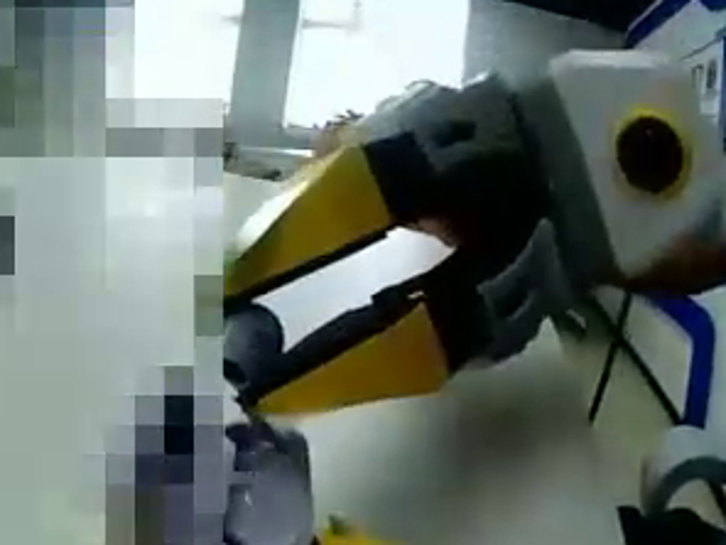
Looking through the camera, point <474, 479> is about 17 cm away.
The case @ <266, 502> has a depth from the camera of 9 cm.
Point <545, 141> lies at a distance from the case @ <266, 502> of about 14 cm.
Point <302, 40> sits 420 cm from the camera.
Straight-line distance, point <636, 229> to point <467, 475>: 10 cm.
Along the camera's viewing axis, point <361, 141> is 13 cm out.
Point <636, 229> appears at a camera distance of 15 cm.
